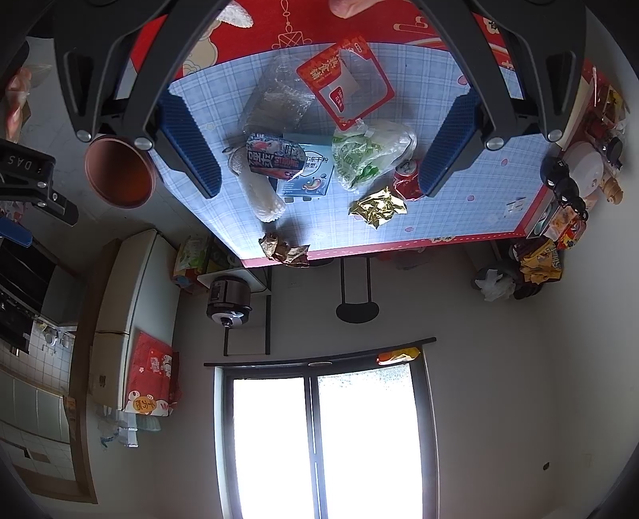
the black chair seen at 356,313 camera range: 1356mm
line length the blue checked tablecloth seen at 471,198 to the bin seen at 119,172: 1127mm
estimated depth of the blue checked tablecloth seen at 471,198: 631mm
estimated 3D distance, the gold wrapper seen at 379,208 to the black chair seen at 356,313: 834mm
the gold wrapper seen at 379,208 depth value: 641mm
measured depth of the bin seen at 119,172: 569mm
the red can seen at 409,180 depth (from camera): 543mm
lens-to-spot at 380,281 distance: 1607mm
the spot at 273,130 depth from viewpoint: 417mm
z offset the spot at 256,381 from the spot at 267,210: 1155mm
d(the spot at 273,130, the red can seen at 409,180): 333mm
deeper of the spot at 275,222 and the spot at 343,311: the spot at 343,311
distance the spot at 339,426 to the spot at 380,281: 1011mm
